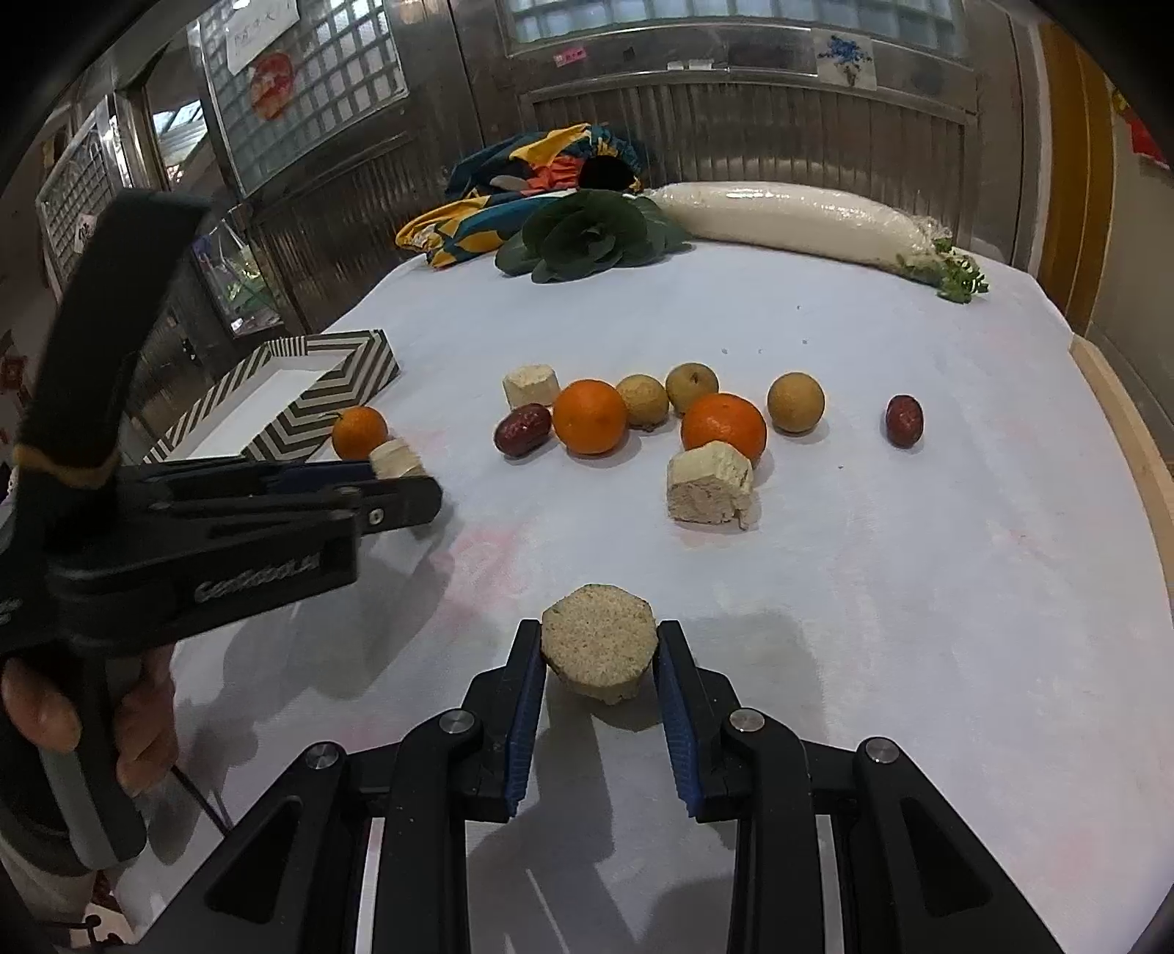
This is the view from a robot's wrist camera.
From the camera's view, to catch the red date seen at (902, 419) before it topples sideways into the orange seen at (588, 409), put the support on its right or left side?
left
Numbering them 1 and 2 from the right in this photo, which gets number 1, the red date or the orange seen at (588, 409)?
the red date
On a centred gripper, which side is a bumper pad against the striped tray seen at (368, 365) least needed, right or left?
right
